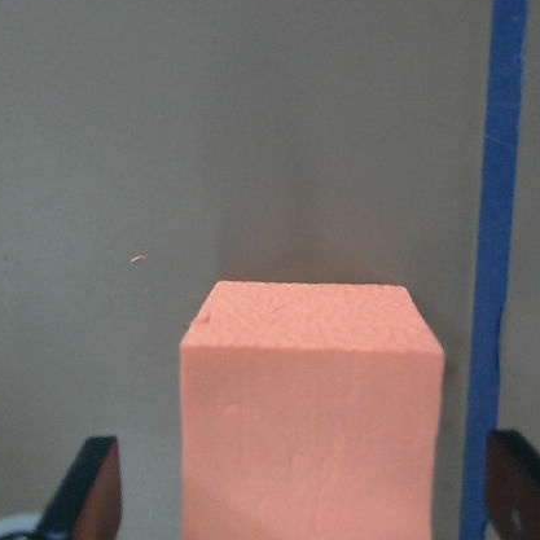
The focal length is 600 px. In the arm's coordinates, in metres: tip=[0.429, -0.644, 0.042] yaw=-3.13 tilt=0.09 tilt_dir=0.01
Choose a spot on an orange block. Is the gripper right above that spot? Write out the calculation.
Orange block: at (312, 381)
Where the gripper would land: (299, 450)
Offset right in the picture ≈ 0.003 m
Offset up in the picture ≈ 0.027 m
Picture right, in the arm's axes = (cos(yaw), sin(yaw)) = (cos(-3.13), sin(-3.13)) = (-1.000, -0.012)
Picture up, in the arm's axes = (-sin(yaw), cos(yaw)) = (0.012, -1.000)
Move = offset right · picture right + offset up · picture up = 0.003 · (-1.000, -0.012) + 0.027 · (0.012, -1.000) = (-0.003, -0.027) m
Target = tip + move = (0.429, -0.644) + (-0.003, -0.027) = (0.426, -0.671) m
Length of the move = √((-0.003)² + (-0.027)²) = 0.027 m
Lined up (within 0.02 m)? 0.027 ≥ 0.02, so no
